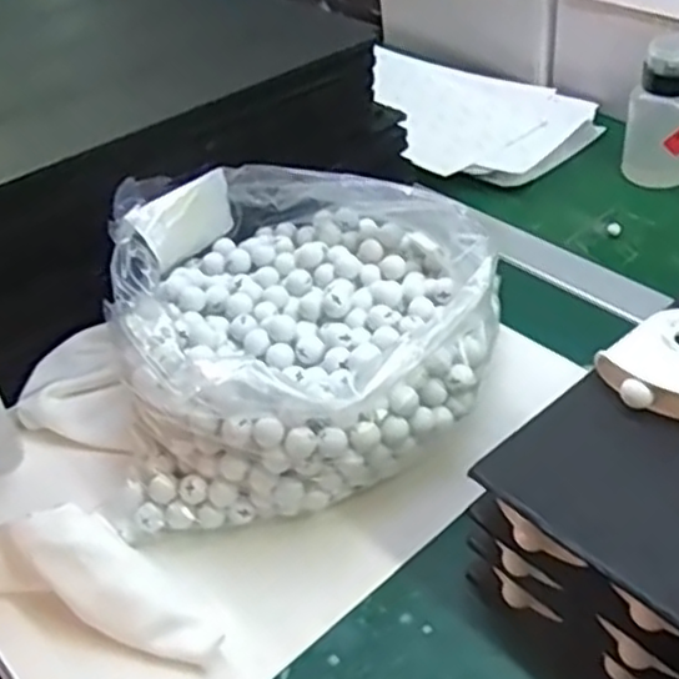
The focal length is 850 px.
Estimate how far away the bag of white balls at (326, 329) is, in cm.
52.7
